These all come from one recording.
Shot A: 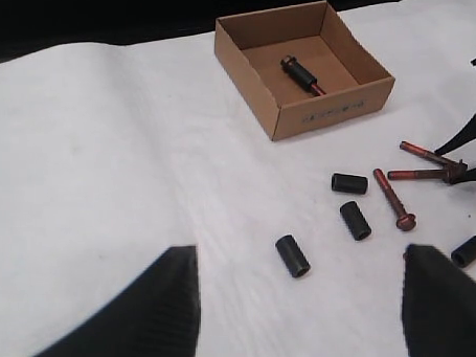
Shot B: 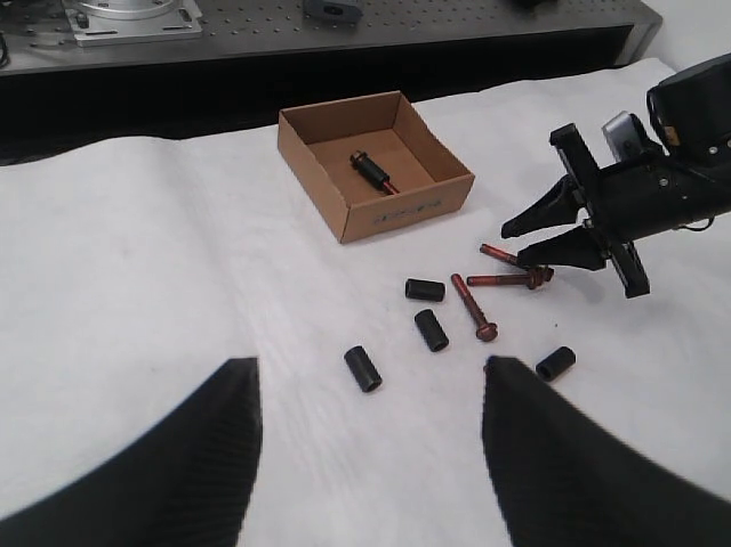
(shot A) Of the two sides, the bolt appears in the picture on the right.
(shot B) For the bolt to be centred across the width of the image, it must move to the left.
